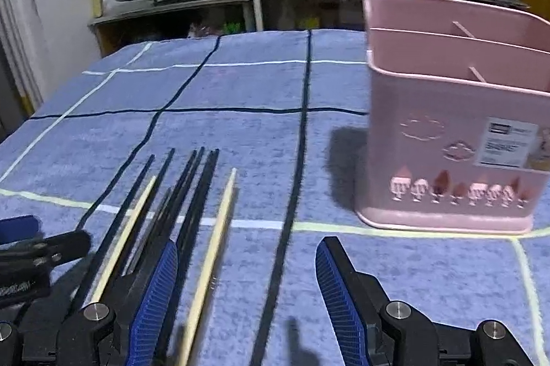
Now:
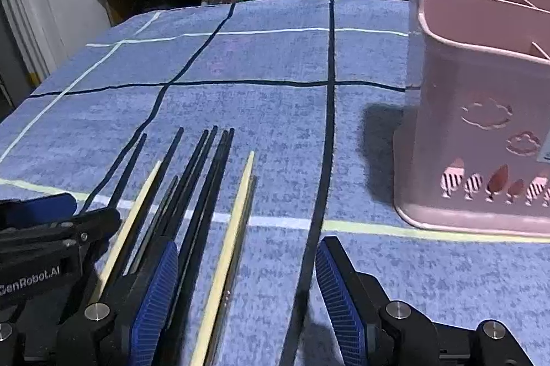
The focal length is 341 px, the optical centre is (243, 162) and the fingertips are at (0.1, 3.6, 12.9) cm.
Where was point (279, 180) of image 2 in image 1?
[257, 191]
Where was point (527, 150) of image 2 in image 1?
[463, 157]
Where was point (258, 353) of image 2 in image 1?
[239, 326]
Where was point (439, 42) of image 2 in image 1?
[380, 74]
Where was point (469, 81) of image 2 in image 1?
[406, 103]
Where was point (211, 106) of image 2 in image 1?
[199, 130]
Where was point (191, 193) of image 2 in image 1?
[182, 202]
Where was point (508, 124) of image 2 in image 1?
[443, 135]
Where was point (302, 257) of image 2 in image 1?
[275, 251]
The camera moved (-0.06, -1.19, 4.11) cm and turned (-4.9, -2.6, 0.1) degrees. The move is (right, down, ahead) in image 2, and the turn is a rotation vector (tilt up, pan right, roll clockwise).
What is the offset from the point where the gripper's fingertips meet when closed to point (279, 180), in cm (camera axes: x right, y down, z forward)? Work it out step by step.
In image 1: (257, 191)
Lens distortion: small
With the camera's turn undone = (257, 191) rotated by (4.9, 2.6, -0.1) degrees = (272, 162)
Parallax in y = 162 - 180 = -18 px
Pixels from centre = 162 - 162 = 0 px
Depth = (focal length * move down - pixels from centre * move ahead) / parallax = (341 * (-1.19) - 0 * 4.11) / (-18) = (-405.79 - 0) / (-18) = -405.79 / (-18) = 22.5 cm
Right of the camera = (x - centre x) * depth / focal length = (279 - 243) * 22.5 / 341 = 2.4 cm
Down from the camera = (y - centre y) * depth / focal length = (180 - 162) * 22.5 / 341 = 1.2 cm
From the fingertips = (right, down, depth) - fingertips = (2.4, 1.2, 22.5) - (0.1, 3.6, 12.9) = (2.3, -2.4, 9.6) cm
If I closed now, would that point be between the fingertips? no
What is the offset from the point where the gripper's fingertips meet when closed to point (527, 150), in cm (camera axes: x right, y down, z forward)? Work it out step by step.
In image 1: (463, 157)
Lens distortion: too large to triangulate
Estimated depth: about 12.4 cm
Right of the camera: about 14.0 cm
Down from the camera: about -0.6 cm
From the fingertips = (right, down, depth) - fingertips = (14.0, -0.6, 12.4) - (0.1, 3.6, 12.9) = (13.9, -4.2, -0.5) cm
If I closed now, would that point be between the fingertips? no
